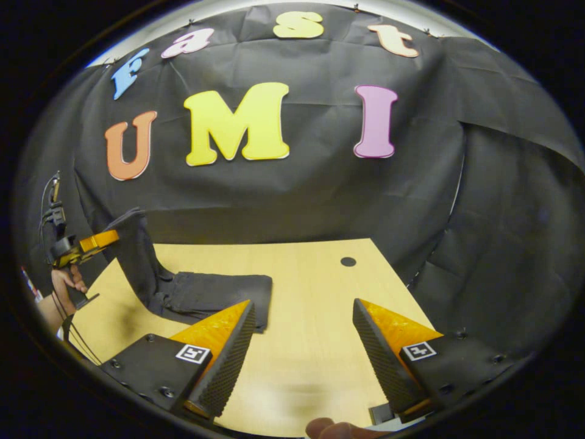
Query: Could you estimate how far the table located at column 313, row 268 is from the camera, in centimetres? Reply in plain English.
Result: 62.0 cm from the camera.
Query: What is the true 3D distance from the jeans located at column 203, row 292 to the table located at column 313, row 268, in centimetres? Reply in plain English.
Result: The distance is about 35.3 cm.
Query: Are the camera and the spot at column 264, row 172 separated by more than 100 cm? True or false?
Result: false
Query: Which is nearest the camera out of the spot at column 150, row 178 and the jeans located at column 203, row 292? Reply in plain English.
Result: It looks like the jeans located at column 203, row 292 is nearer.
Query: Please report the distance between the lens and the spot at column 351, row 222. Answer in centimetres. Reply in plain English.
Result: Its depth is about 76.5 cm.
